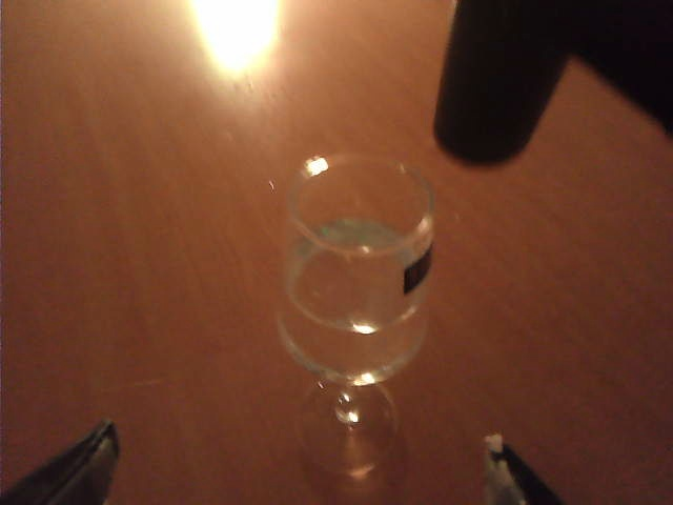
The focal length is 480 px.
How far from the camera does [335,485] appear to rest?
0.326 metres

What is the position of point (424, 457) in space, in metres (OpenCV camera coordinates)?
(0.056, 0.144, 0.339)

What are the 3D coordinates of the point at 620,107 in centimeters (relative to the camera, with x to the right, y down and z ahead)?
(36.6, -19.4, 63.8)

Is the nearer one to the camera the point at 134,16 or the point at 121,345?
the point at 121,345

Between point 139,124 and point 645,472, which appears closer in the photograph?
point 645,472

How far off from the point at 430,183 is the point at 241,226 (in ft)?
0.702

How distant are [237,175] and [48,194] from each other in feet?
0.663

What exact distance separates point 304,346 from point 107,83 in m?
0.619

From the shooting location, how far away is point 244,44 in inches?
29.79

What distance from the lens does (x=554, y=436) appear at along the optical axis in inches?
13.74

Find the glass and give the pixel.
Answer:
(358, 279)

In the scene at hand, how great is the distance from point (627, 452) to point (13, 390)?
46.1 centimetres

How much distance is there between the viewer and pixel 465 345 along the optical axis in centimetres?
39.8

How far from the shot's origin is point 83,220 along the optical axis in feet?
1.627

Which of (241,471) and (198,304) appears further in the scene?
(198,304)

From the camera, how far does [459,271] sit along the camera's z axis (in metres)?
0.451

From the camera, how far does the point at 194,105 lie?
641 millimetres

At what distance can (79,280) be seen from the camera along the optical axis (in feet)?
1.454
